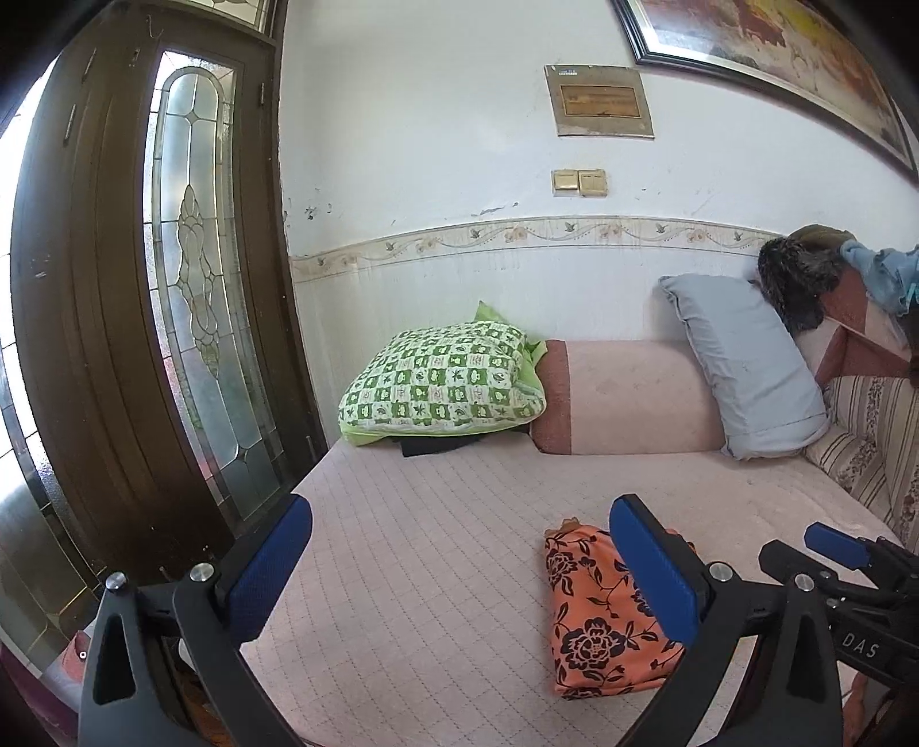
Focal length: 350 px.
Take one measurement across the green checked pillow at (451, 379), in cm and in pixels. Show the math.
True size: about 48.7 cm
Endpoints: (346, 389), (534, 372)
Size in the image = sqrt((534 - 346)^2 + (389 - 372)^2) = 189 px
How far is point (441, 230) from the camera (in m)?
1.06
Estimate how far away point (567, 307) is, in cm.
105.4
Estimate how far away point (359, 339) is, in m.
1.27
